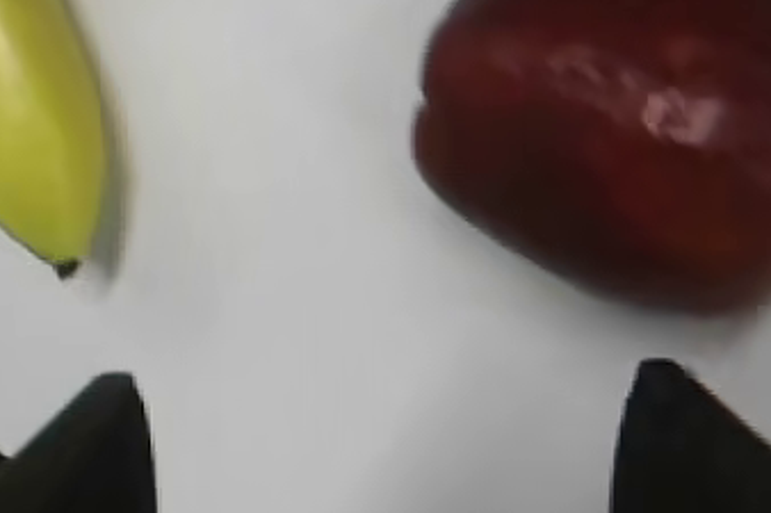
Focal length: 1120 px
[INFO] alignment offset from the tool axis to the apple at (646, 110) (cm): right: 4.6 and up: 1.3
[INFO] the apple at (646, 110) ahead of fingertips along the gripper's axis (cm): 8.0
